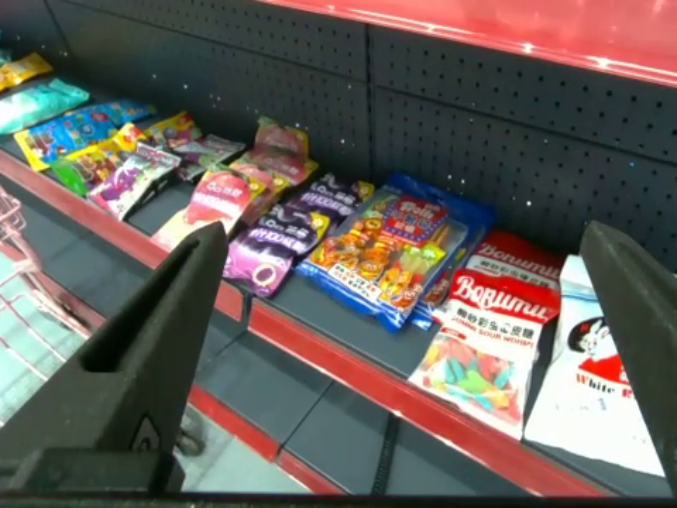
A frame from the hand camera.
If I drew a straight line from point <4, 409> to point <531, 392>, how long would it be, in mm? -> 1174 mm
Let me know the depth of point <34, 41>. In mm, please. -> 1192 mm
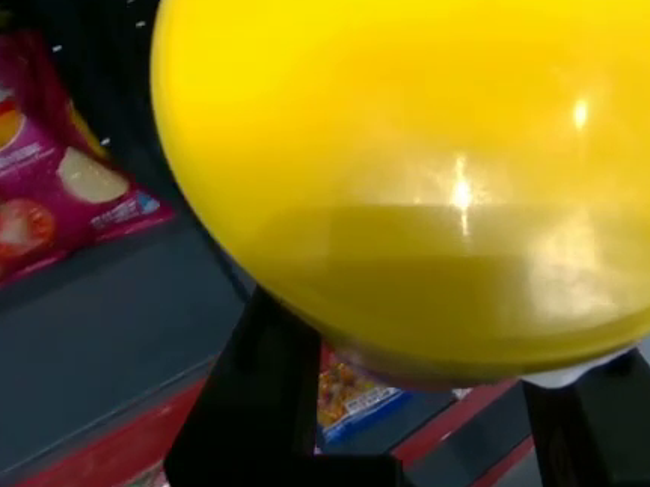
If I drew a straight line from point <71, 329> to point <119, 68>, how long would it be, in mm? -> 251 mm
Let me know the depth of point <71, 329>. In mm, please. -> 379 mm
